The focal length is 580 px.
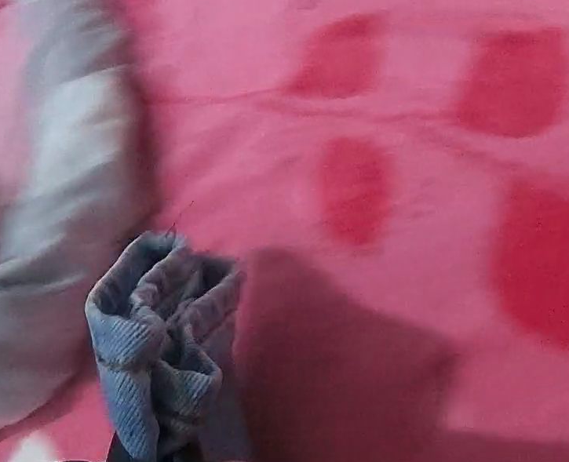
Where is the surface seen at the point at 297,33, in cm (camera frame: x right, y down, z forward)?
(1.0, -10.0, 29.0)

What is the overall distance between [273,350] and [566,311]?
126mm

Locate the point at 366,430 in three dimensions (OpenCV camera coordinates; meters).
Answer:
(0.032, 0.071, 0.205)

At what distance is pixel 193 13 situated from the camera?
37.2 centimetres

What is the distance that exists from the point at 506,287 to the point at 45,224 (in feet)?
0.758

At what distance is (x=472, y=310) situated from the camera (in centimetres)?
19.0

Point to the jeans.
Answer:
(167,327)

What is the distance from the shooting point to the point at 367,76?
250mm

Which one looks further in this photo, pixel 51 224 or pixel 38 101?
pixel 38 101

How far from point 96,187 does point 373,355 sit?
185 millimetres

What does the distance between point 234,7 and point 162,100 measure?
77 mm

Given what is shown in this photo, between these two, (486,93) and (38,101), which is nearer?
(486,93)

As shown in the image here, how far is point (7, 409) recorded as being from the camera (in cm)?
31.6

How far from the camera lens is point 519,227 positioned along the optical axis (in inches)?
7.32

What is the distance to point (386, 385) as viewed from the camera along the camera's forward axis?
0.205m

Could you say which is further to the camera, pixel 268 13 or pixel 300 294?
pixel 268 13

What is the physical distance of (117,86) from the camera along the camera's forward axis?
362 mm

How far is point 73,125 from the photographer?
1.115ft
